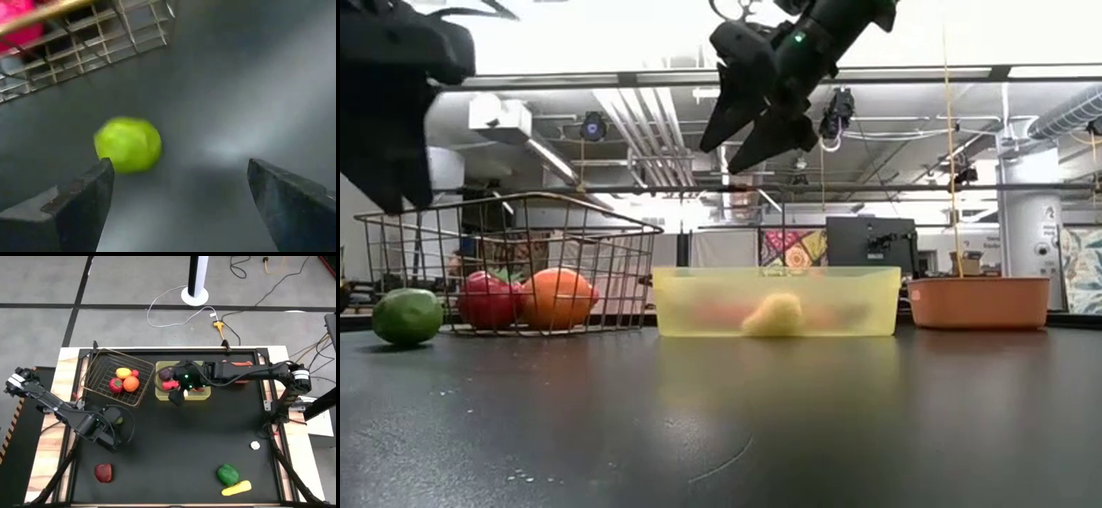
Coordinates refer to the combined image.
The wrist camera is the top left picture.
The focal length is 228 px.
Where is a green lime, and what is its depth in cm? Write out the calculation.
Position in the image: (128, 144)
Endpoints: (94, 144), (162, 144)
Size in the image = 162 - 94 = 68 px
Physical size ~ 5.5 cm
Depth = focal length * physical size / size in the image = 228 * 5.5 / 68 = 18.4 cm
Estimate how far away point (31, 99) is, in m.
0.225
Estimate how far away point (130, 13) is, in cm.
22.7
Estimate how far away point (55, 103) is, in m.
0.222
